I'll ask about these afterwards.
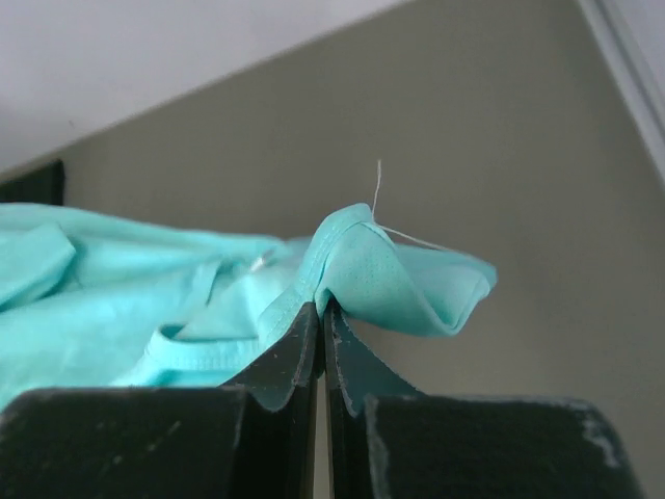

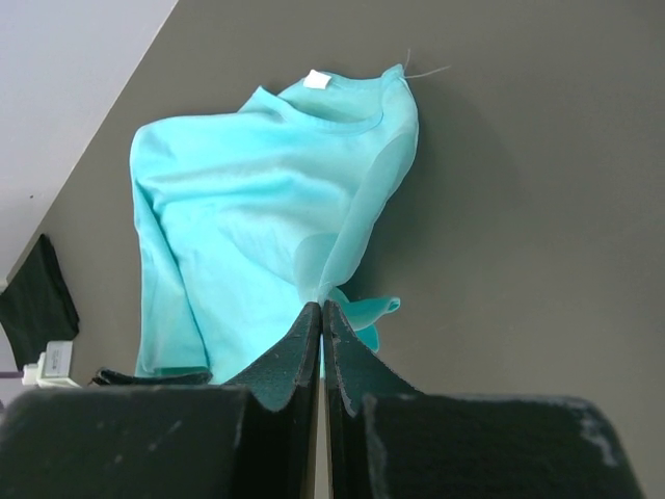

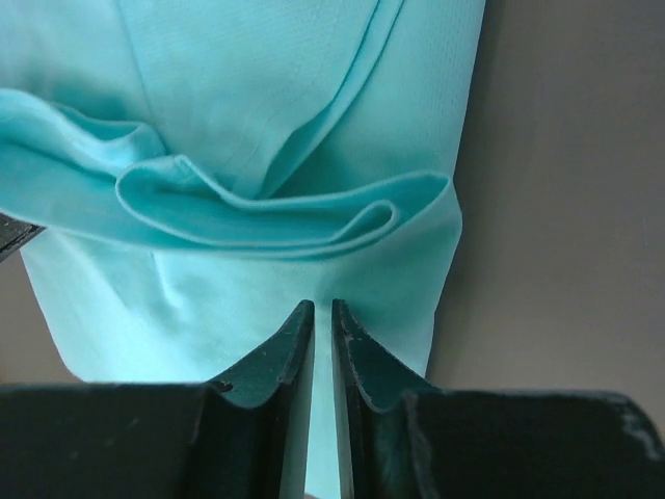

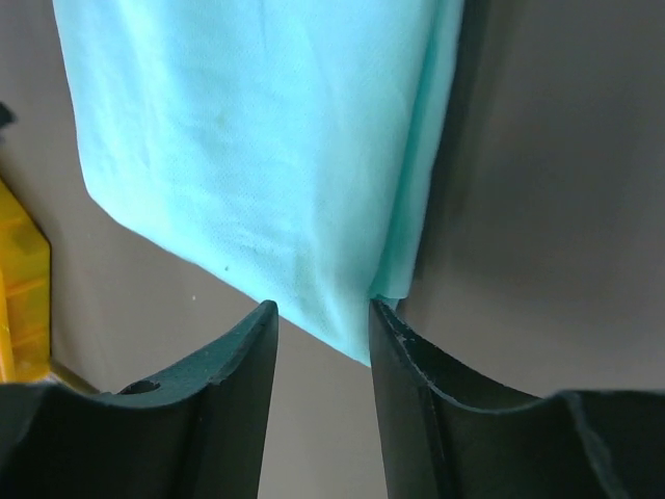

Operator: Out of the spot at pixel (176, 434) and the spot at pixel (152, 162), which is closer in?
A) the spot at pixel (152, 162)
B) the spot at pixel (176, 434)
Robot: B) the spot at pixel (176, 434)
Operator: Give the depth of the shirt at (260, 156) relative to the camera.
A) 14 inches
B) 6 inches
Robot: B) 6 inches
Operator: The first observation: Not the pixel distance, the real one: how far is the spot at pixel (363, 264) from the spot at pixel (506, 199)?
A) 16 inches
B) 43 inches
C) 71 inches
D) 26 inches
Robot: A) 16 inches
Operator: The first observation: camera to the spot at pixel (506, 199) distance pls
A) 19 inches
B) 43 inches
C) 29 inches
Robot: A) 19 inches
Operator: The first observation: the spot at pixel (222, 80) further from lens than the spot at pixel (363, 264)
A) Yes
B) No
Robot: A) Yes
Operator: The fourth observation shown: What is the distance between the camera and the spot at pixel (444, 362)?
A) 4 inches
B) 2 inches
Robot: A) 4 inches
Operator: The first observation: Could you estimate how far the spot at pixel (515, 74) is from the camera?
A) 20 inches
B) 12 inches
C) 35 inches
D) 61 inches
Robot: A) 20 inches
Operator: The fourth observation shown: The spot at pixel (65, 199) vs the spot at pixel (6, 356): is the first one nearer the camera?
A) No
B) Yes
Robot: B) Yes
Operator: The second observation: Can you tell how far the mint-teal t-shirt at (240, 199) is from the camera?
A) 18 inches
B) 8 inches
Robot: A) 18 inches
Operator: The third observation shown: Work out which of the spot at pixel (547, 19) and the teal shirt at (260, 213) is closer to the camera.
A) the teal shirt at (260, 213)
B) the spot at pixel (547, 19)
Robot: B) the spot at pixel (547, 19)
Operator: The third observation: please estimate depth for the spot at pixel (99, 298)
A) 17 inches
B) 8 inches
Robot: B) 8 inches
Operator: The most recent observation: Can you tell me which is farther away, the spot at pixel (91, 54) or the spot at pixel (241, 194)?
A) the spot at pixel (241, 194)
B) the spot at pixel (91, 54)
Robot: B) the spot at pixel (91, 54)
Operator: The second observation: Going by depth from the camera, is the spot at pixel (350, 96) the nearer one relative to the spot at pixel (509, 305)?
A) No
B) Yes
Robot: A) No
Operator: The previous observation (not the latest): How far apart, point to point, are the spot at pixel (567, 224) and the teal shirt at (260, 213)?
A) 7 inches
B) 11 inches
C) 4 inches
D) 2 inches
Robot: C) 4 inches
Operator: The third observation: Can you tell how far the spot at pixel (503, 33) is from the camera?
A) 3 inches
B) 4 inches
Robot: B) 4 inches
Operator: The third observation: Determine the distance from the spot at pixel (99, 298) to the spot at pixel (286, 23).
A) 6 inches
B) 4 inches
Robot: A) 6 inches
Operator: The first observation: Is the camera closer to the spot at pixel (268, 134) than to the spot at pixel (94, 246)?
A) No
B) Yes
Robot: A) No
